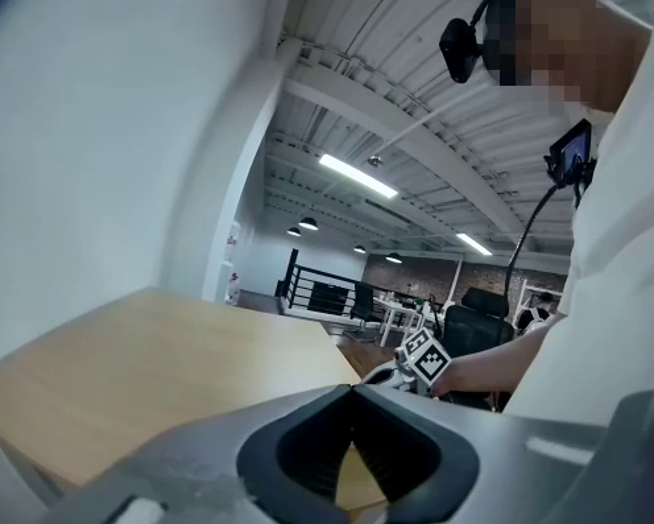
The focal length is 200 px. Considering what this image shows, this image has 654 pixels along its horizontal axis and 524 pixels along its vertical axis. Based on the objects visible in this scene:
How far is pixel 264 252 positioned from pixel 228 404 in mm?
5001

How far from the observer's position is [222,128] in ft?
4.02

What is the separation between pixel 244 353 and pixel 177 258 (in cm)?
98.0

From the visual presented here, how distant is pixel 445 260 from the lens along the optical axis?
4291mm

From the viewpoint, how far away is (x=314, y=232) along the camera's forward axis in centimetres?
531.2

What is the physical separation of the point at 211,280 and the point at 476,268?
523.5 cm

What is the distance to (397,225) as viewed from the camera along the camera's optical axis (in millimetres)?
4768

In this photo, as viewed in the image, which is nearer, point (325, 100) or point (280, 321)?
point (280, 321)

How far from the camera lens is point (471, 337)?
3.594ft

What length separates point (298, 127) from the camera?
2790 millimetres

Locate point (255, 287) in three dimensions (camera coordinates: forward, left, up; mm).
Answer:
(5078, 1882, -635)

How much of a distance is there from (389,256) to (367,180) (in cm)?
252.5

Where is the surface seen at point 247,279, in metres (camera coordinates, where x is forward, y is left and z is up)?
(5.054, 2.082, -0.425)

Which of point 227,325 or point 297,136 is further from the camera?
point 297,136

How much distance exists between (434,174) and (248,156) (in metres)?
2.76

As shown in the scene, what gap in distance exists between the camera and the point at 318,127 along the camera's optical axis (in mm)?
2678

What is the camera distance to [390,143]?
197.9cm

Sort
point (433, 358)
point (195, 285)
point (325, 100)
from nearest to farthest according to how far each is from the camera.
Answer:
1. point (433, 358)
2. point (195, 285)
3. point (325, 100)

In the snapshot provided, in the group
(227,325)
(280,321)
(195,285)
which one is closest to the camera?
(227,325)

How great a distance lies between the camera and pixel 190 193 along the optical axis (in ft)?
3.93

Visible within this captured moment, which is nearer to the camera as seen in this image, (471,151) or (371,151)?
(471,151)

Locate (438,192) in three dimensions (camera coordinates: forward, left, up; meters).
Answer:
(3.303, -2.026, 1.333)

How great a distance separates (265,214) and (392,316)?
400.5cm
